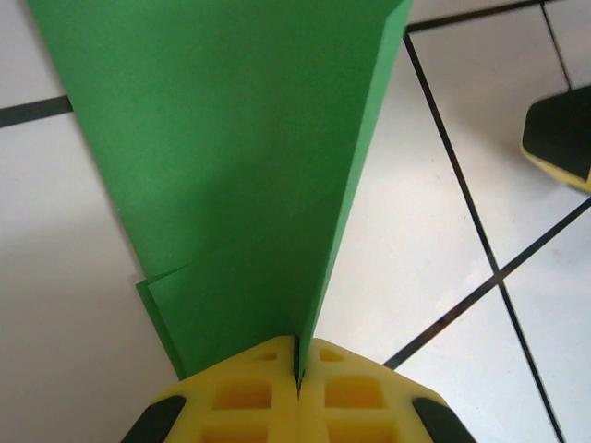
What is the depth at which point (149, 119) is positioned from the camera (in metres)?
0.088

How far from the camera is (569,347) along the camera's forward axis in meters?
0.156

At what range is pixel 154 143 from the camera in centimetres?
8.9

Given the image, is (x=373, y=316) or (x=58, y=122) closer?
(x=58, y=122)

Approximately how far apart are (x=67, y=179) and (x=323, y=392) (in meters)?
0.071

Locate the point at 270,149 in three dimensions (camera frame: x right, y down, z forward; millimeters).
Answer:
(-7, -21, 102)

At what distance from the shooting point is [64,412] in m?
0.076

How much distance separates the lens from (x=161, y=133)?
3.52 inches

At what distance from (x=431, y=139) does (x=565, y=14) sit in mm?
129

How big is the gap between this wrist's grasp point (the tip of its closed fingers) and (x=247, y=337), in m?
0.014

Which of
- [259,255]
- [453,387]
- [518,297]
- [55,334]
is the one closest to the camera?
[55,334]

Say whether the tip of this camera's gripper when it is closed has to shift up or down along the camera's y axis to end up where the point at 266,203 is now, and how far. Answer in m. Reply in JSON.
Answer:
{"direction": "up", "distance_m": 0.040}

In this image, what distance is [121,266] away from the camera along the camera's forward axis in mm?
84

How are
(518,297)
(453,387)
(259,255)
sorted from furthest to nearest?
(518,297) → (453,387) → (259,255)

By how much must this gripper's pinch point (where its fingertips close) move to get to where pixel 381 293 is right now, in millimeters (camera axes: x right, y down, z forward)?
(26, -12, 22)

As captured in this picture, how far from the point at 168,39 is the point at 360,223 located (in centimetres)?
7.4

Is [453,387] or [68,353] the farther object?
[453,387]

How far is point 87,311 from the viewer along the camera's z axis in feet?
0.262

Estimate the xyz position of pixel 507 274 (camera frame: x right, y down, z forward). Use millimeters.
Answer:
(85, 20, 144)

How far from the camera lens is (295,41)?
10.3 cm

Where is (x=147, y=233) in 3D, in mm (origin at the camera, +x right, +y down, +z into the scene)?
(-35, 2, 87)

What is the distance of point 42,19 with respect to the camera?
8.1cm

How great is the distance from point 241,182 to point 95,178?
0.115 ft

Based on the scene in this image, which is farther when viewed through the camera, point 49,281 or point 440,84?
point 440,84

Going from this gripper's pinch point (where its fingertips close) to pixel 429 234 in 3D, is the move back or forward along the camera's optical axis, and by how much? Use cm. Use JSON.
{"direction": "forward", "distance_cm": 3.4}

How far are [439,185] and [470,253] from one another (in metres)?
0.028

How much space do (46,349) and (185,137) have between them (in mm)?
56
